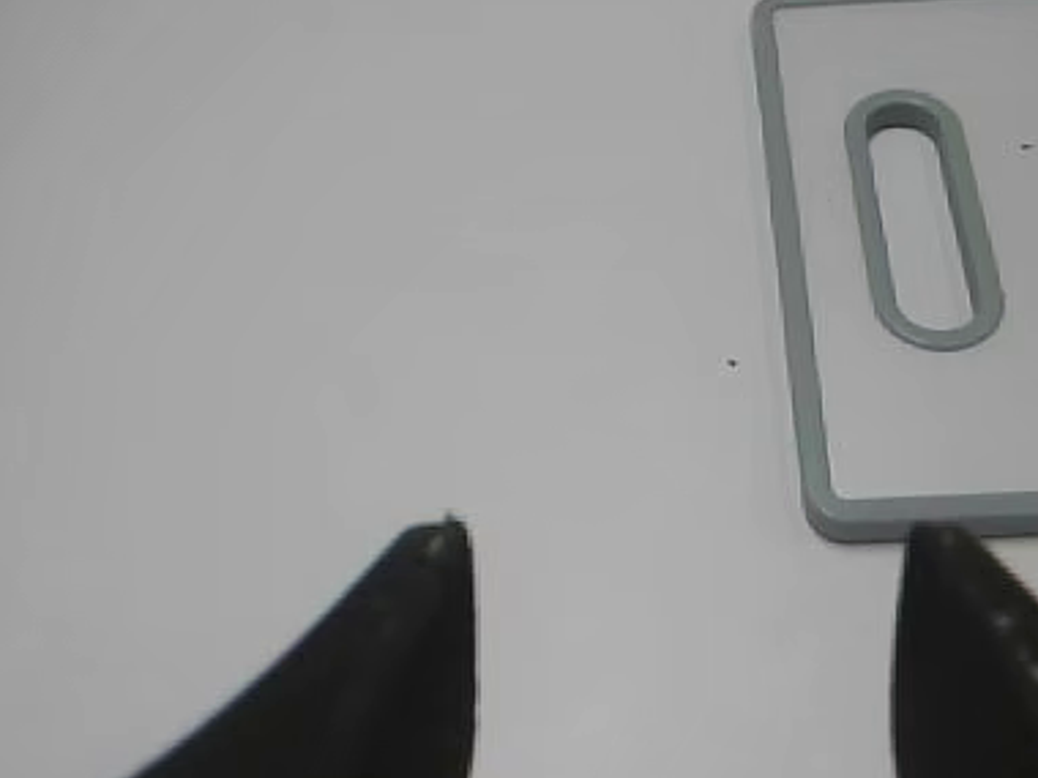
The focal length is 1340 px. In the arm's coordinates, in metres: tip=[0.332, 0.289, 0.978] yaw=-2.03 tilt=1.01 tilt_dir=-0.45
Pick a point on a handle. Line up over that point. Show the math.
Handle: at (900, 107)
Going straight down, the gripper lands: below the image
Offset right in the image: about 0.078 m
Offset up in the image: about 0.284 m
Image right, in the arm's axes = (cos(yaw), sin(yaw)) = (cos(-2.03), sin(-2.03)) = (-0.443, -0.896)
Image up, in the arm's axes = (-sin(yaw), cos(yaw)) = (0.896, -0.443)
Move = offset right * image right + offset up * image up = 0.078 * (-0.443, -0.896) + 0.284 * (0.896, -0.443) = (0.220, -0.196) m
New position = tip + move = (0.332, 0.289) + (0.220, -0.196) = (0.552, 0.093) m
Length of the move = sqrt(0.220^2 + (-0.196)^2) = 0.295 m
Lined up to begin with (within 0.02 m)? 0.295 >= 0.02, so no
